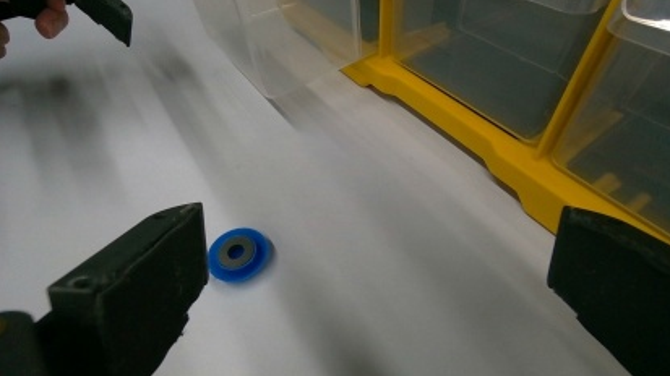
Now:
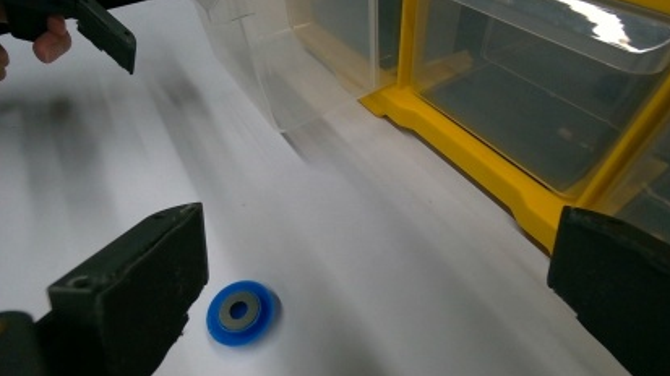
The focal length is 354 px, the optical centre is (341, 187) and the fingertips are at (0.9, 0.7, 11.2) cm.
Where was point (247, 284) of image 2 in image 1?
[244, 231]
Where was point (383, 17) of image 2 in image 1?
out of view
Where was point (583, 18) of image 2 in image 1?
out of view
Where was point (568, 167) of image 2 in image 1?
[530, 117]
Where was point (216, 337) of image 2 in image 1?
[216, 275]
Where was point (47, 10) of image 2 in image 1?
out of view
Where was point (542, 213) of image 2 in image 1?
[510, 158]
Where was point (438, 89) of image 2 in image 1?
[418, 57]
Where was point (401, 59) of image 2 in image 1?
[381, 30]
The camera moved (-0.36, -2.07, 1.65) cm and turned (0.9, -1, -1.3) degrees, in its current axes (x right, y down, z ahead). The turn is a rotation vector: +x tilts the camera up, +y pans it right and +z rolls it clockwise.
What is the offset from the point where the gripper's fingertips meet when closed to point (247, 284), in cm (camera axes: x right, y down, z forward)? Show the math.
Same point in image 1: (244, 231)
Lens distortion: small
Without the rotation = (244, 231) rotated by (-0.9, 1, 1.3) degrees = (249, 234)
Parallax in y = 234 - 284 = -50 px
Pixels from centre = 234 - 187 = 47 px
Depth = (focal length * move down - pixels from centre * move ahead) / parallax = (354 * (-2.07) - 47 * 1.65) / (-50) = (-732.78 - 77.55) / (-50) = -810.33 / (-50) = 16.2 cm
Right of the camera = (x - centre x) * depth / focal length = (247 - 341) * 16.2 / 354 = -4.3 cm
Down from the camera = (y - centre y) * depth / focal length = (284 - 187) * 16.2 / 354 = 4.4 cm
Offset = (right, down, depth) - fingertips = (-4.3, 4.4, 16.2) - (0.9, 0.7, 11.2) = (-5.2, 3.7, 5.0) cm
Between the fingers? no
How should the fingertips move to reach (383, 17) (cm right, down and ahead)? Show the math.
Same point in image 1: out of view, so can't triangulate
Depth by eye ~ 18.8 cm
Right of the camera = (x - centre x) * depth / focal length = (383 - 341) * 18.8 / 354 = 2.2 cm
Down from the camera = (y - centre y) * depth / focal length = (17 - 187) * 18.8 / 354 = -9.0 cm
Offset = (right, down, depth) - fingertips = (2.2, -9.0, 18.8) - (0.9, 0.7, 11.2) = (1.3, -9.7, 7.6) cm
Between the fingers? no
